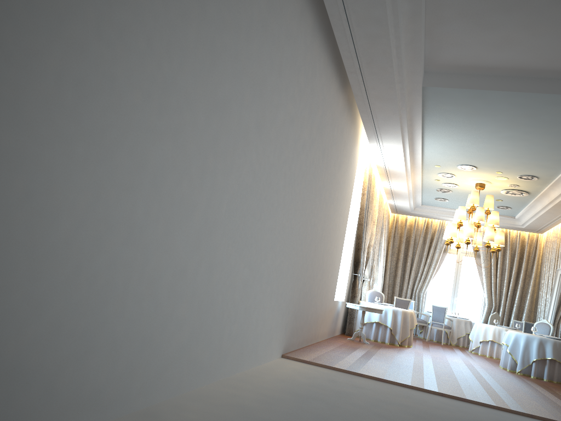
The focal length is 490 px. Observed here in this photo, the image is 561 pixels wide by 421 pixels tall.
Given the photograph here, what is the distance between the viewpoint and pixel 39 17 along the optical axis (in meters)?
2.05

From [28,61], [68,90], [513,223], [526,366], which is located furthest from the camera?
[513,223]

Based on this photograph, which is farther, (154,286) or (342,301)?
(342,301)

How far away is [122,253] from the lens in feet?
9.31

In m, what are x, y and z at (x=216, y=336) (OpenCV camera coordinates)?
(-0.57, 1.12, 4.33)

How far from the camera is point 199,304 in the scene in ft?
12.8

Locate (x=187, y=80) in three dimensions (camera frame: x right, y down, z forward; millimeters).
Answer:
(-624, -871, 3265)

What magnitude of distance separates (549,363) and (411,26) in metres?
7.55

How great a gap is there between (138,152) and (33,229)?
84cm

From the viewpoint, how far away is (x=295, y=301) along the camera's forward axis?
6.86 metres

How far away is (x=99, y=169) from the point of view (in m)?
2.55

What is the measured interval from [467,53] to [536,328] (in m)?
6.92

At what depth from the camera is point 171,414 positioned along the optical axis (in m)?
3.29

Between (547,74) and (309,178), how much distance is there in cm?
376

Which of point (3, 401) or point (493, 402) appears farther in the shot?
point (493, 402)

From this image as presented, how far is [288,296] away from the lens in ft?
21.3

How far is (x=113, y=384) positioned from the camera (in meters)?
2.94

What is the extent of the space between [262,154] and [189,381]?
2199 mm

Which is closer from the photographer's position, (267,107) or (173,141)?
(173,141)

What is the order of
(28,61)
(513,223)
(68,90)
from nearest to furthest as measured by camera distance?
(28,61), (68,90), (513,223)

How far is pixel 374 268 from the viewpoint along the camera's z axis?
46.7ft

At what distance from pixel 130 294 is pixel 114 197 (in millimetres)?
650

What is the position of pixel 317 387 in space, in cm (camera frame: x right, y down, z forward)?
(39, 185, 506)
